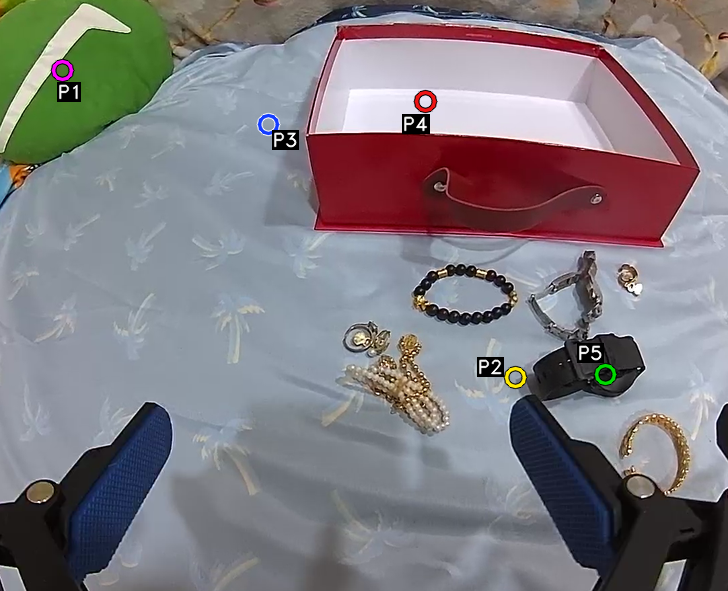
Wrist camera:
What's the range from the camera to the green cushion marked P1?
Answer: 407 millimetres.
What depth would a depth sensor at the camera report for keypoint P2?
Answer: 256 millimetres.
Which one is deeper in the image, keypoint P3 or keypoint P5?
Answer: Keypoint P3.
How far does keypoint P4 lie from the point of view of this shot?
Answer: 451 millimetres.
